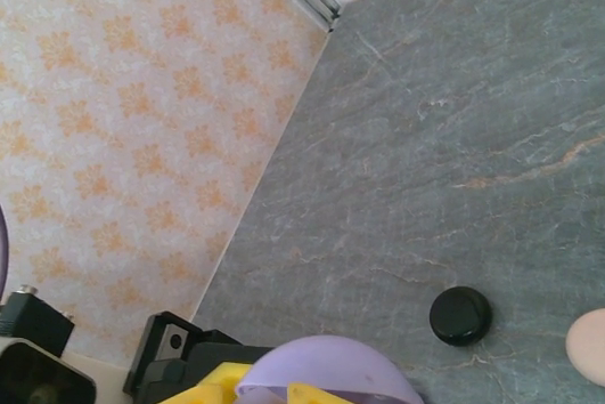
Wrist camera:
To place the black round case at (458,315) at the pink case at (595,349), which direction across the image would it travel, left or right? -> right
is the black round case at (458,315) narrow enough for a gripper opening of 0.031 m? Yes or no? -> No
